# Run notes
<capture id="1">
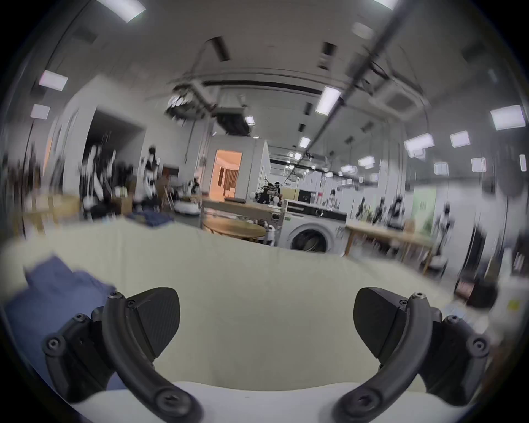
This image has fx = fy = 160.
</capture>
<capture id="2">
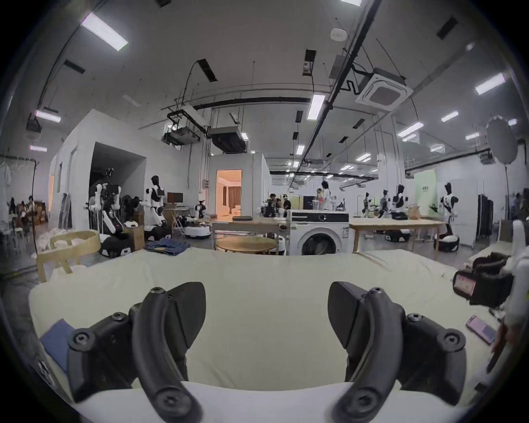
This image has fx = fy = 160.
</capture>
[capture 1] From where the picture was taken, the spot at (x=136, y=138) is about 132 inches away.
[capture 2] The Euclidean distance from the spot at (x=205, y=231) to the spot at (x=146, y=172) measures 108 inches.
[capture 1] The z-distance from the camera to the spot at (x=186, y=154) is 210 inches.
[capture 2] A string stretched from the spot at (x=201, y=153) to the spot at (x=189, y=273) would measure 242 inches.
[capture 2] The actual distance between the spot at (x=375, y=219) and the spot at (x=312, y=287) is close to 73 inches.
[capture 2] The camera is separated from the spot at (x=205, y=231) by 147 inches.
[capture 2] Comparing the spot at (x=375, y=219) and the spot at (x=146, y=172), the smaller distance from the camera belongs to the spot at (x=375, y=219).
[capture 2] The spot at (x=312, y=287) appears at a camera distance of 22 inches.
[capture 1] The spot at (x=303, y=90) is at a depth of 123 inches.
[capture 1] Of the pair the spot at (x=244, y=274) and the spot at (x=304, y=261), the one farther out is the spot at (x=304, y=261).
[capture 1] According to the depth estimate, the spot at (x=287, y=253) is 33 inches from the camera.
